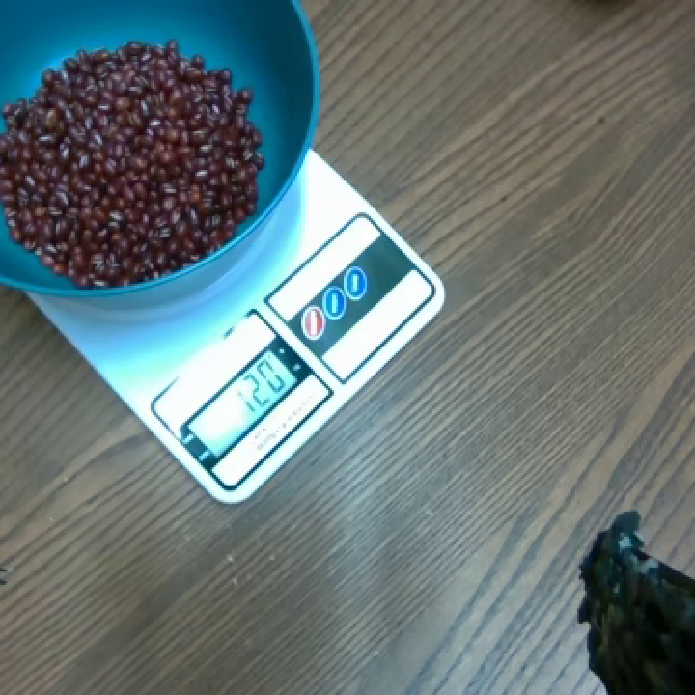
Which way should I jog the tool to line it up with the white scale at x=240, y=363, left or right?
left
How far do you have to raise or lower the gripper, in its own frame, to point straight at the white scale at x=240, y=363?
6.5 cm down
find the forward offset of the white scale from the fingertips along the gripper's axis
19.3 cm
